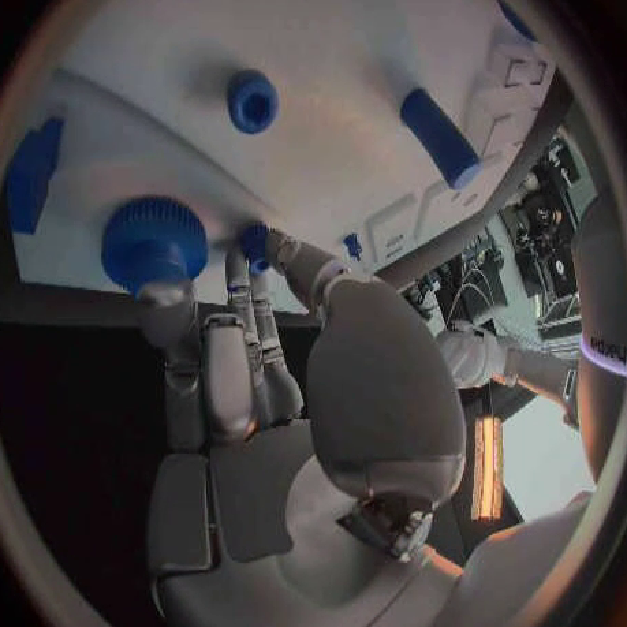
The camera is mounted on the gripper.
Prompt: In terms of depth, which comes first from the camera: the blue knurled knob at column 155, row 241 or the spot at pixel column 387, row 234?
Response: The blue knurled knob at column 155, row 241 is the nearer one.

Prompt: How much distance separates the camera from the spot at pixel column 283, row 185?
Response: Its depth is about 9 centimetres.

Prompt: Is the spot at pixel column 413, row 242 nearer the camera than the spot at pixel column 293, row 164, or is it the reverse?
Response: The spot at pixel column 293, row 164 is the nearer one.

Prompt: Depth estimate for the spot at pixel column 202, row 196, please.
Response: The spot at pixel column 202, row 196 sits about 8 centimetres away.

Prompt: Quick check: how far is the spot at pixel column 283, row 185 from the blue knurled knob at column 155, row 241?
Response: That's roughly 7 centimetres.

